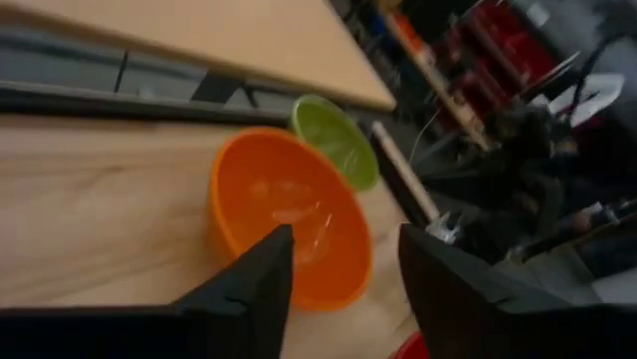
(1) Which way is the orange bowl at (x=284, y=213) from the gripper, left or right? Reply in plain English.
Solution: That's left.
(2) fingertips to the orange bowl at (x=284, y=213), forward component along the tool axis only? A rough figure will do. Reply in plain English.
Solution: The orange bowl at (x=284, y=213): 0.30 m.
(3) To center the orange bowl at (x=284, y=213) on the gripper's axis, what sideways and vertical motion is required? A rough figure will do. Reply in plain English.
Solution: Shift 0.06 m to the left and 0.13 m down.
